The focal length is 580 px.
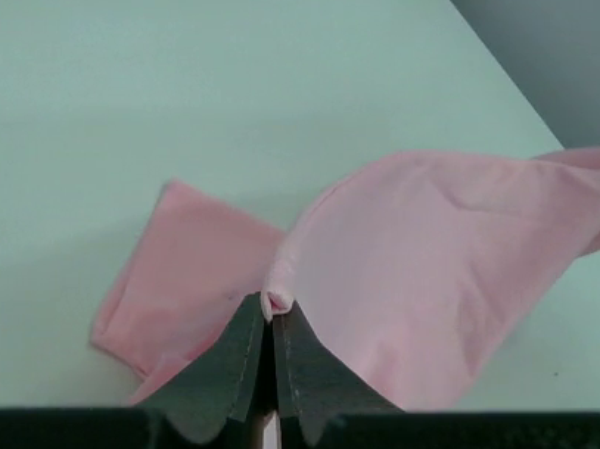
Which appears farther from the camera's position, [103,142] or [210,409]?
[103,142]

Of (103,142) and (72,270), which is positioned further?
(103,142)

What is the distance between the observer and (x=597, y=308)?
572mm

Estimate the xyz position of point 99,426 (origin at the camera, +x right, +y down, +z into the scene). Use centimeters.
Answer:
(-1.2, 1.2, 3.3)

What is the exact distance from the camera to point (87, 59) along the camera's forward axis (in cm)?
50.2

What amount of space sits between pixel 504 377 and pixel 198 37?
42.0 centimetres

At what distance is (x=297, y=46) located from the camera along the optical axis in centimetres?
61.5

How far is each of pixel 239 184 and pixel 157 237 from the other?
9.1 centimetres

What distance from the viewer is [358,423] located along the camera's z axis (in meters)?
0.034

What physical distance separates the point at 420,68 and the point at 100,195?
0.407 m

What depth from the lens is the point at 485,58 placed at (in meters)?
0.738

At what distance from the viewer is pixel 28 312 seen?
1.220 feet

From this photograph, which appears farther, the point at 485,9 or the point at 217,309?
the point at 485,9

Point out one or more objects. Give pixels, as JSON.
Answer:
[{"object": "pink t-shirt", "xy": [448, 261]}]

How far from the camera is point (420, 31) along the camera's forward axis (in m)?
0.717

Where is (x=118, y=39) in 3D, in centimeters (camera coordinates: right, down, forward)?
(-16.7, -17.0, 52.7)

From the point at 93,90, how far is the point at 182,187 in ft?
0.387

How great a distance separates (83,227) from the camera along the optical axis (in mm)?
418
